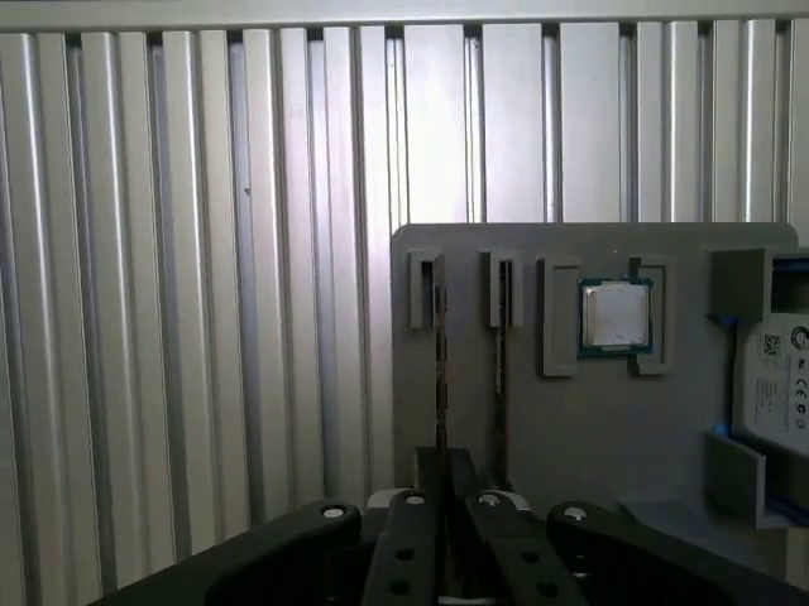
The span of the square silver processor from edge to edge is 3 centimetres.
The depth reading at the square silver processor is 24 centimetres.
